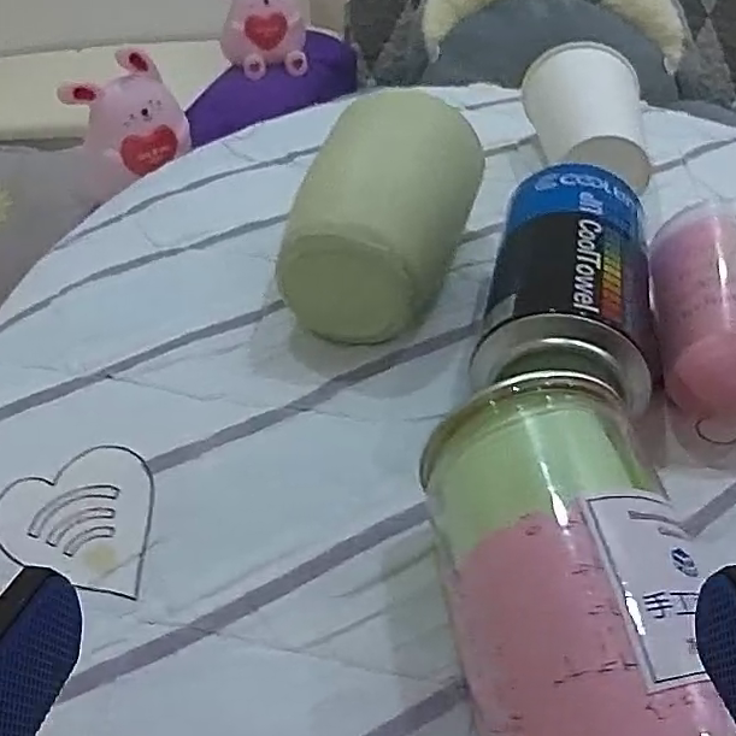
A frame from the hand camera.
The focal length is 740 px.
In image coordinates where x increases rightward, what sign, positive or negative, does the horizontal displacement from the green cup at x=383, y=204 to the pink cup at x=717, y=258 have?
Positive.

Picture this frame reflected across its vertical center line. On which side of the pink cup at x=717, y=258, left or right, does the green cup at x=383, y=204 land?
Right.

